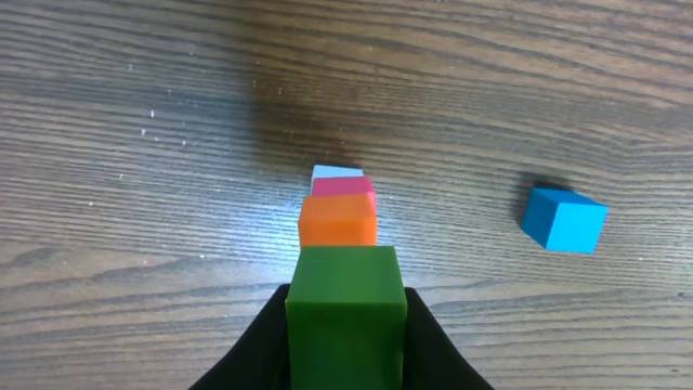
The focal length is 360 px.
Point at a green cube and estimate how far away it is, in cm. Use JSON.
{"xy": [344, 299], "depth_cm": 7.6}
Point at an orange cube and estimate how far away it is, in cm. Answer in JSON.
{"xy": [338, 220], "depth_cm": 12.1}
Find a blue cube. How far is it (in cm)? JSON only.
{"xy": [564, 216], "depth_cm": 17.7}
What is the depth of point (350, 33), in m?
0.172
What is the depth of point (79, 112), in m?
0.178
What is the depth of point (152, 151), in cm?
18.5
